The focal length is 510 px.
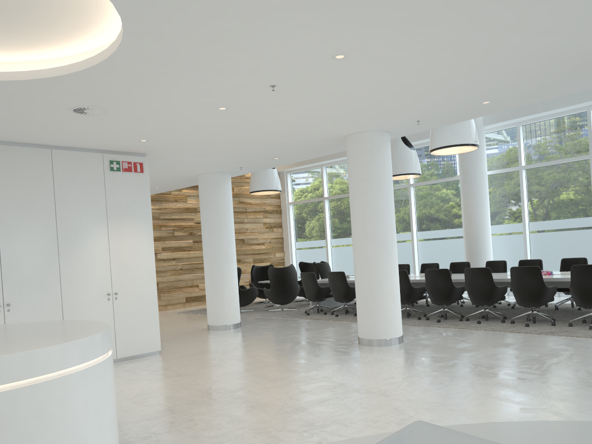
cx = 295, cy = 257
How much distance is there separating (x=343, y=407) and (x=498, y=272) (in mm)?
7560

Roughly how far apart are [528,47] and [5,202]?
6218 mm

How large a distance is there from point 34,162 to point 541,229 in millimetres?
11106

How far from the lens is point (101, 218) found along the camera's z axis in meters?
7.39

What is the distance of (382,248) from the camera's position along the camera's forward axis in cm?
736

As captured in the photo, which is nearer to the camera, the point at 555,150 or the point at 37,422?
the point at 37,422

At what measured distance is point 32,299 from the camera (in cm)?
673

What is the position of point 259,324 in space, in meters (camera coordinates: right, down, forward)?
(-0.76, 1.38, 10.63)

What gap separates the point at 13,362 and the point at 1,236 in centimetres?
451

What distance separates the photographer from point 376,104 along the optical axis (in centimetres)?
604

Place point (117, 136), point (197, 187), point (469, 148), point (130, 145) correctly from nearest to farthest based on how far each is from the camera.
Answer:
point (117, 136) < point (130, 145) < point (469, 148) < point (197, 187)

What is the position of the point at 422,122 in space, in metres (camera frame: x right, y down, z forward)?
(1.75, -1.86, 7.08)

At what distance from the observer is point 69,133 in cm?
641

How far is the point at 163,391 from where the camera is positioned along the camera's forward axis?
5.64 m

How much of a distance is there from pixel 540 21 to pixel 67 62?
401 centimetres

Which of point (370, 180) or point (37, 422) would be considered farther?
point (370, 180)

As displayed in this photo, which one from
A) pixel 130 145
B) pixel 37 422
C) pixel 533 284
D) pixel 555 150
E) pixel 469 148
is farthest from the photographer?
pixel 555 150

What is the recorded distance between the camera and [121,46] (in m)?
3.96

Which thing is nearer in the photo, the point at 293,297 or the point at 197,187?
the point at 293,297

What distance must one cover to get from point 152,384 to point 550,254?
1028 centimetres

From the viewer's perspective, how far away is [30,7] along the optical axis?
3.69m

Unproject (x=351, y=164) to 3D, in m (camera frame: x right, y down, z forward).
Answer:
(0.81, -1.36, 7.52)

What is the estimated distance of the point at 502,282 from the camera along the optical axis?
962 cm
